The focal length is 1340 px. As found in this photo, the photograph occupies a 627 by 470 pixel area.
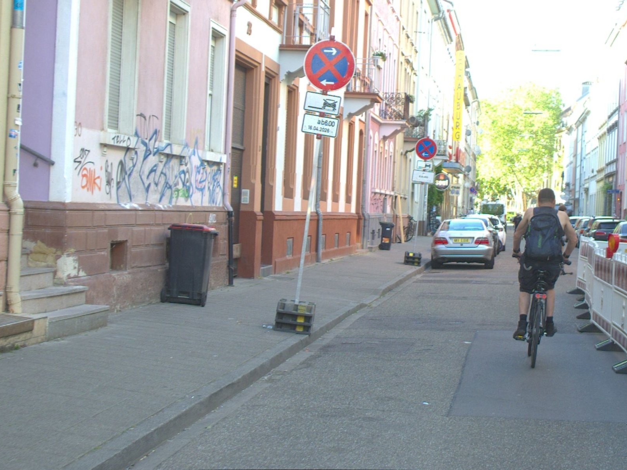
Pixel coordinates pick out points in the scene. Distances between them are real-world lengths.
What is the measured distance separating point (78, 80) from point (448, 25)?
63560 mm

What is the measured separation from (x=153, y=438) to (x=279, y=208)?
1770cm

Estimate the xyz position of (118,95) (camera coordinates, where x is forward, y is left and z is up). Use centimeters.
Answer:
(1529, 222, 159)

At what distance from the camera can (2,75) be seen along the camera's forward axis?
11.8 m

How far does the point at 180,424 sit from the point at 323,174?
22.4 m

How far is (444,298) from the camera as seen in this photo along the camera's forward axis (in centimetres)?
2290

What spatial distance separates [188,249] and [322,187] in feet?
46.1

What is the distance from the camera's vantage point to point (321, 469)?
25.4ft

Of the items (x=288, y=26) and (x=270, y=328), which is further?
(x=288, y=26)

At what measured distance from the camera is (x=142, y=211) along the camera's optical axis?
52.6 ft

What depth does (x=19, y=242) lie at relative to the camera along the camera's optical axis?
12.0m

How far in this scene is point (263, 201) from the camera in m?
24.1

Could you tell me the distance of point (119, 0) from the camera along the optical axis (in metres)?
15.0

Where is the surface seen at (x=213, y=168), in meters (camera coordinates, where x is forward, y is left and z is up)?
(20.04, 1.49, 0.99)

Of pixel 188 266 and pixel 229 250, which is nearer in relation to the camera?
pixel 188 266

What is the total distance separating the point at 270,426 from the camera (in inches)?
364

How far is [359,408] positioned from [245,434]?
149cm

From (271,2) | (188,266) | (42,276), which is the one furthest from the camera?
(271,2)

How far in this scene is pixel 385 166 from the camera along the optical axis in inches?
1788

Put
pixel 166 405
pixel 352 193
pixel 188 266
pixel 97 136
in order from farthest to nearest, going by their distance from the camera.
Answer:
pixel 352 193 > pixel 188 266 > pixel 97 136 > pixel 166 405

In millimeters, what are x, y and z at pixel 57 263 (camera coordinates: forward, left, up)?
(13711, 2619, -288)

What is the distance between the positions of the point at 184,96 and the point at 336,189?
15449mm

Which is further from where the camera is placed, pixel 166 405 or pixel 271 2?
pixel 271 2
